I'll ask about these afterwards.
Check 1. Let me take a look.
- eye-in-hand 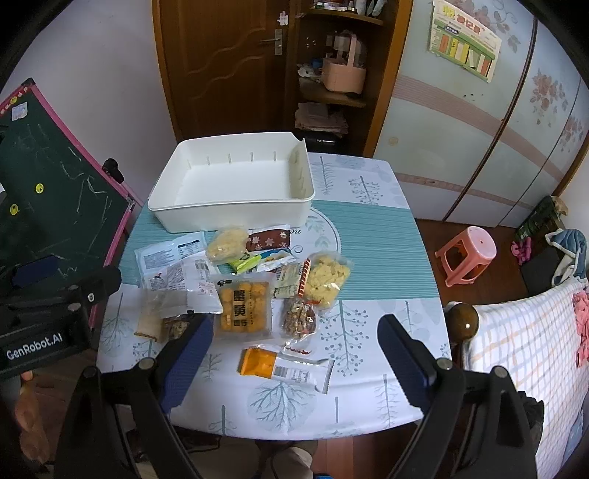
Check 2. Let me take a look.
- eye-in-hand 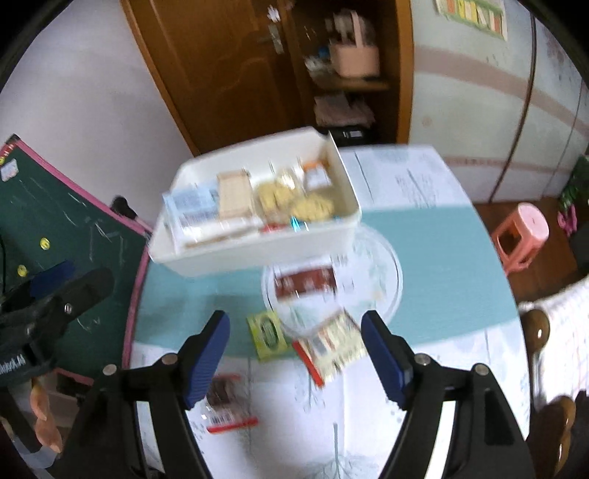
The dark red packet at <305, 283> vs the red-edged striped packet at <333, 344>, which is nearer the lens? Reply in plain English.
The red-edged striped packet is in front.
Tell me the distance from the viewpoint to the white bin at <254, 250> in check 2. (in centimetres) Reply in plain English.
Roughly 29.3 cm.
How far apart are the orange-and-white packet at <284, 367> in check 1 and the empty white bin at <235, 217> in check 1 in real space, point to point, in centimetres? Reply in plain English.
My estimate is 26.6 cm.
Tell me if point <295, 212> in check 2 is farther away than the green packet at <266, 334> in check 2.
Yes.
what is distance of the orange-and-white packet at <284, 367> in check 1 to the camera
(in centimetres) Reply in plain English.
Depth: 29.2 cm.
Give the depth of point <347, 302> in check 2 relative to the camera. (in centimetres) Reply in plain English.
The camera is 29.6 cm from point <347, 302> in check 2.
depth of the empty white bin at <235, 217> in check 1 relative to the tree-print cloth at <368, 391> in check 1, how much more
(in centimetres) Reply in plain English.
Depth difference is 10.9 cm.
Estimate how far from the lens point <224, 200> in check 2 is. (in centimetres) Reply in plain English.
Maybe 34.8 cm.
